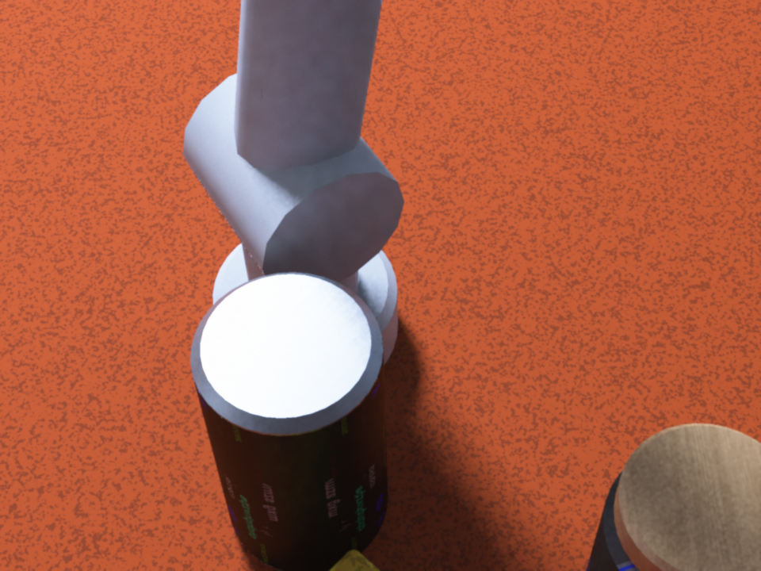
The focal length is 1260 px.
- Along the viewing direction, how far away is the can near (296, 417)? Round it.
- Roughly 16 in.
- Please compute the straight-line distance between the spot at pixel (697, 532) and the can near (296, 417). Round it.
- Roughly 5 in.
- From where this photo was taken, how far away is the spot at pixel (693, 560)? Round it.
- Roughly 15 in.
